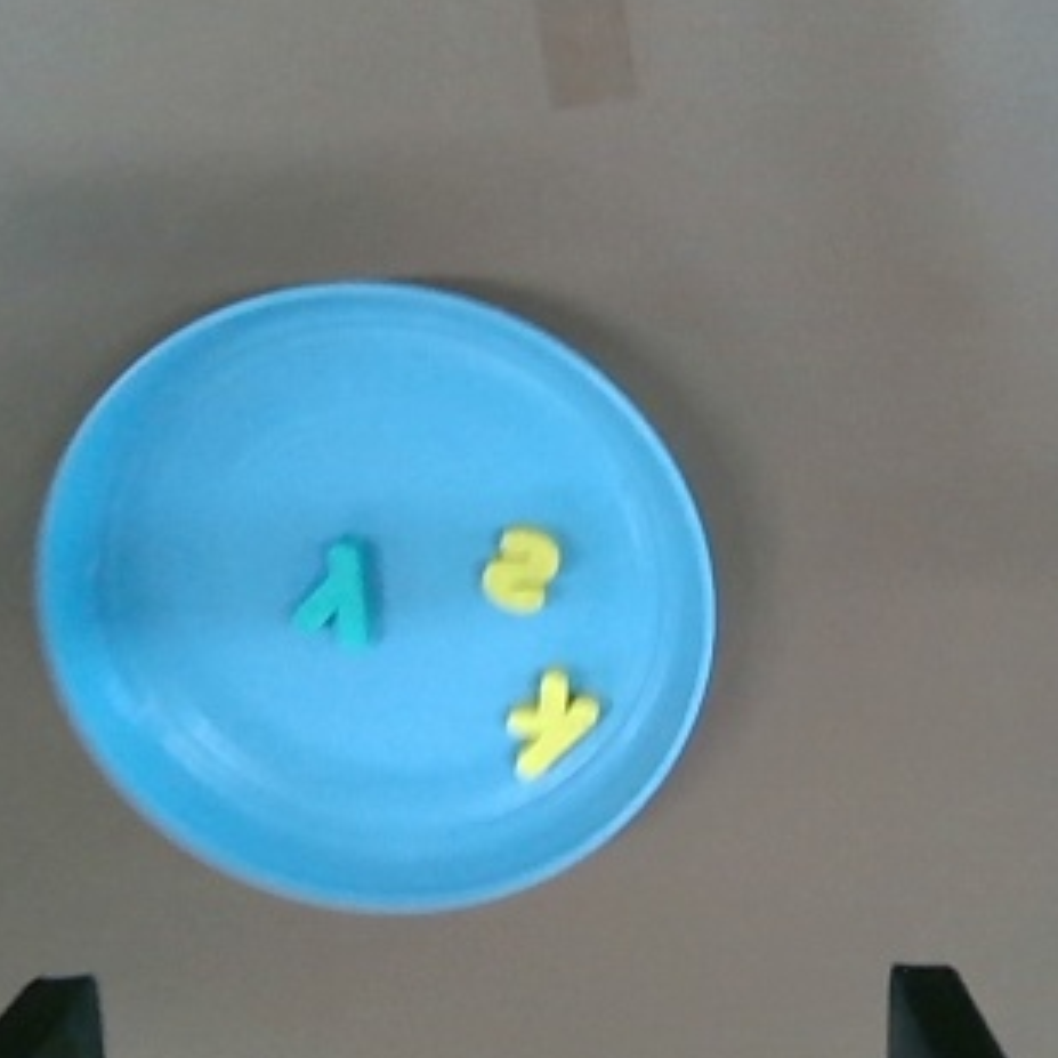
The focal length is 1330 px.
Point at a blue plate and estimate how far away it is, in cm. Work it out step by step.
Location: (320, 429)
Edges: (39, 597), (713, 597)
Span in pixels = 713 − 39 = 674 px
Physical span ≈ 19.7 cm
Depth = focal length × physical span ÷ span in pixels = 1330 × 19.7 ÷ 674 = 38.9 cm
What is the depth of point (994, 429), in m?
0.389
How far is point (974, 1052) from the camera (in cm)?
12.6
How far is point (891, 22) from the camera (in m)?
0.354
